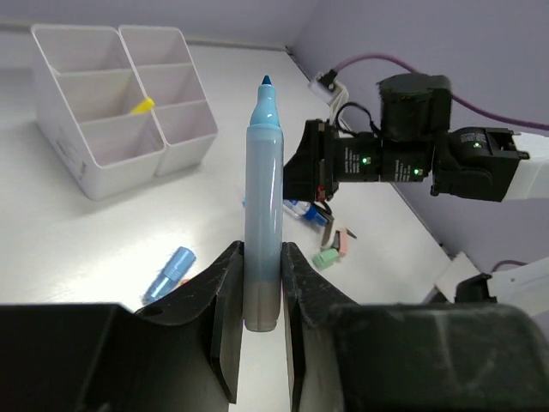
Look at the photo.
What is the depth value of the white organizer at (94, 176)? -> About 380 mm
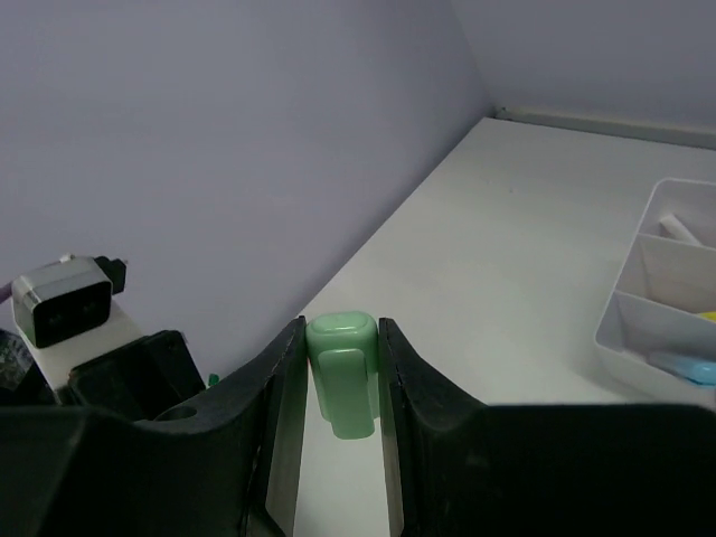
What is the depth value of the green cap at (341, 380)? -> About 141 mm
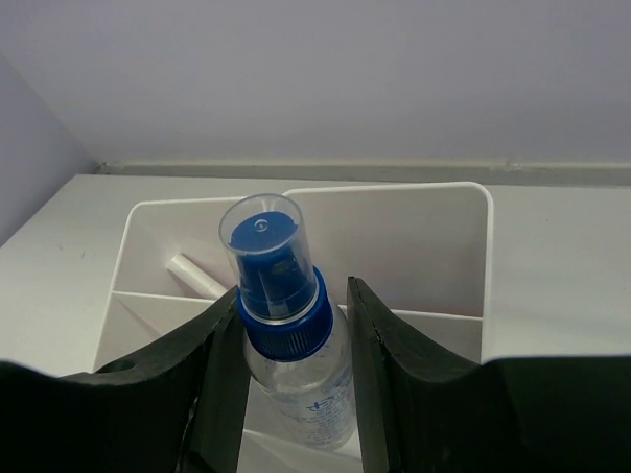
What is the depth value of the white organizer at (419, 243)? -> About 189 mm
